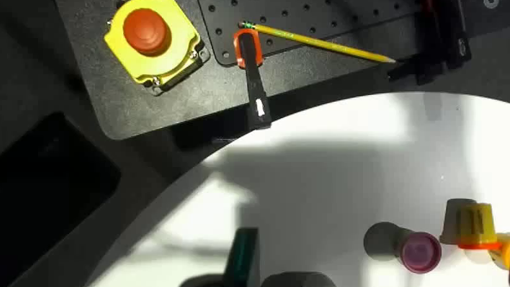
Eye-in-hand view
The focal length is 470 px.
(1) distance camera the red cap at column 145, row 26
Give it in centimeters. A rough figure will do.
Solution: approximately 49 cm
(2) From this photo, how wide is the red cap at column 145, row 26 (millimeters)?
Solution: approximately 44 mm
